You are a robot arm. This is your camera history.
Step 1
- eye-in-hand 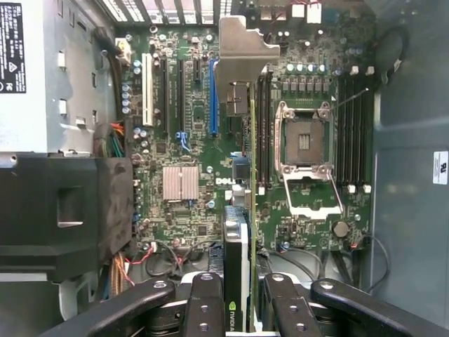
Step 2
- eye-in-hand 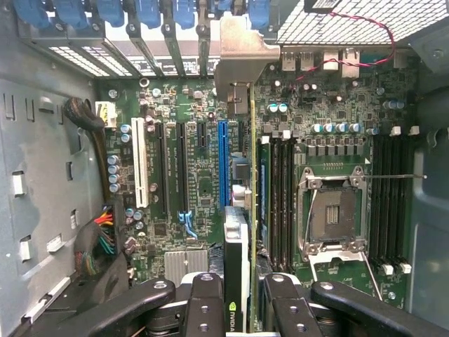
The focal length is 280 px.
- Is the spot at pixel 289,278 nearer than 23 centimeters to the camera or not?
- yes
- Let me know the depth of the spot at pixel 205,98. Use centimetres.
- about 27.4 centimeters
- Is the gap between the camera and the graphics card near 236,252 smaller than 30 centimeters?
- yes
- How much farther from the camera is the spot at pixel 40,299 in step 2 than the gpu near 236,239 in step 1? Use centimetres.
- 4.6 centimeters
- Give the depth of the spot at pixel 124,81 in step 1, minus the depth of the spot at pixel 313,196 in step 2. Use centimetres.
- 5.5 centimeters
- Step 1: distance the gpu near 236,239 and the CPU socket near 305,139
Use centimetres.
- about 26.0 centimeters
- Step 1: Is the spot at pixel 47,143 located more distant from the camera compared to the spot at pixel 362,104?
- no
